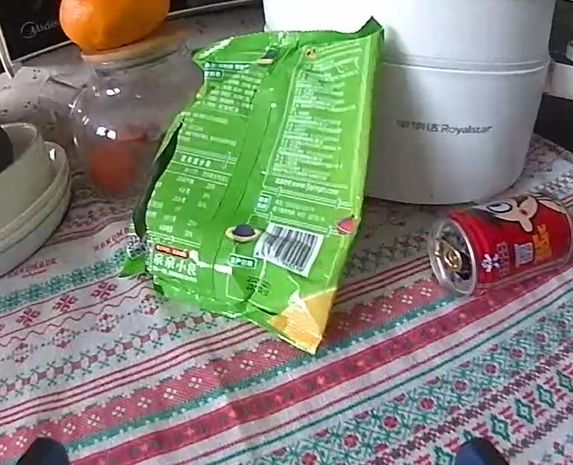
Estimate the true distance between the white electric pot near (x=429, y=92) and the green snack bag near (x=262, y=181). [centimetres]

11.4 cm

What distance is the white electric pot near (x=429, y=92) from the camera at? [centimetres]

25.7 cm

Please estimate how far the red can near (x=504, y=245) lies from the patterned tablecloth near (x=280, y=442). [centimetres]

15.7 cm

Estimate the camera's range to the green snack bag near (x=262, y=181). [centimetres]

26.2 cm

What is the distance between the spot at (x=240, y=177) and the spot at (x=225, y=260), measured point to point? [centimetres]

5.2 cm

